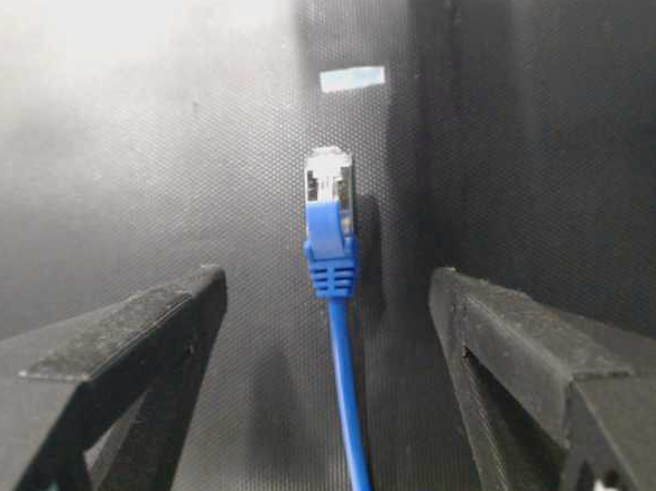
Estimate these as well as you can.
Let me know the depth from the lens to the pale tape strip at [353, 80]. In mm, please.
Roughly 197 mm.
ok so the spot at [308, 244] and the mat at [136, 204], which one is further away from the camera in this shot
The mat at [136, 204].
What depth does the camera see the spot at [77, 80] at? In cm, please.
Roughly 21.0 cm.
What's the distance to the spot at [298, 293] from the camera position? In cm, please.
Roughly 18.7 cm.
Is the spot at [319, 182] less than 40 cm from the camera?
Yep.
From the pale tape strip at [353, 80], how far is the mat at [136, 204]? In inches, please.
Roughly 2.7 in.
